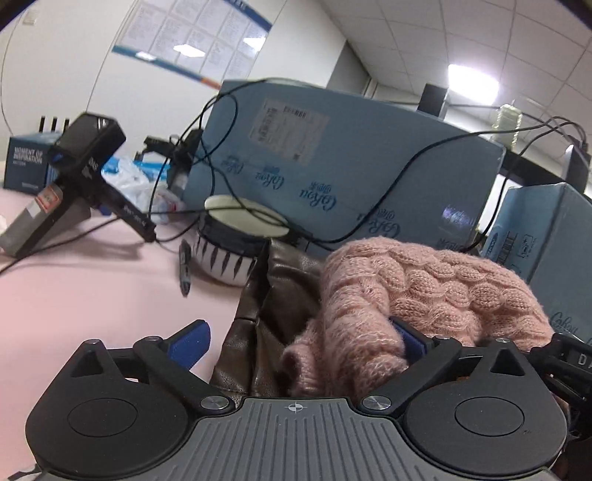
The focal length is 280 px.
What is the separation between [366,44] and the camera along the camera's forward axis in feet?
8.352

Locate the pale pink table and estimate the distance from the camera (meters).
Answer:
(92, 289), 0.208 meters

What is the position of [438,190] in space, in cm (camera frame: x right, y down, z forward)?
(14.9, -6.8, 26.0)

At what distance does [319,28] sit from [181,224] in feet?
9.633

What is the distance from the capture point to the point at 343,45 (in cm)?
259.0

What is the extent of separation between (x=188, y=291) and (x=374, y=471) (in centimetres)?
27.1

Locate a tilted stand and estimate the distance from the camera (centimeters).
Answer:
(86, 162), 20.5 centimeters

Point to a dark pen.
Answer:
(184, 268)

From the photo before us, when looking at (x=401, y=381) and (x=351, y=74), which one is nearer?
(x=401, y=381)

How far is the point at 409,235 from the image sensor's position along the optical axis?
28.1cm

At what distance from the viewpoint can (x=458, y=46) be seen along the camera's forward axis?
169.9cm

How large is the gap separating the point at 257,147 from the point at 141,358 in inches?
14.63

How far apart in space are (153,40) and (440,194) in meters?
1.901

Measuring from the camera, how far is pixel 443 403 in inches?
2.16

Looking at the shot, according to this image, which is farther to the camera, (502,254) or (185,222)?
(185,222)

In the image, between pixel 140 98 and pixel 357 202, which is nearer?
pixel 357 202

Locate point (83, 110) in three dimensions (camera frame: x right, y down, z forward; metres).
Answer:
(-1.240, -0.837, 1.077)

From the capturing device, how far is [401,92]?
134.58 inches

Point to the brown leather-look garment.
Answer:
(267, 307)

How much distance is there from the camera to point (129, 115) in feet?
4.446

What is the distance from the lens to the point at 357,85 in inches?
129.00
